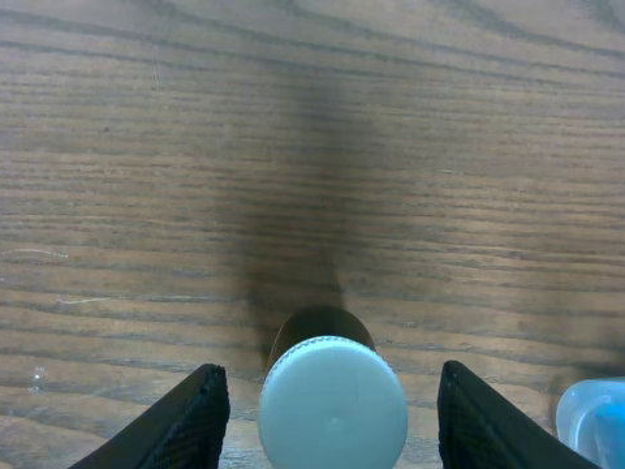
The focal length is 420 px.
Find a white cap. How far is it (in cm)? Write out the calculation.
Location: (332, 409)
Edges: (261, 402), (405, 402)
Size in the image = 405 - 261 = 144 px
Physical size ~ 2.8 cm
Depth = focal length * physical size / size in the image = 420 * 2.8 / 144 = 8.2 cm
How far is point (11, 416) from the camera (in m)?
0.174
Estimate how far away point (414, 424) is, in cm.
18.5
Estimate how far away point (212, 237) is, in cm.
19.9
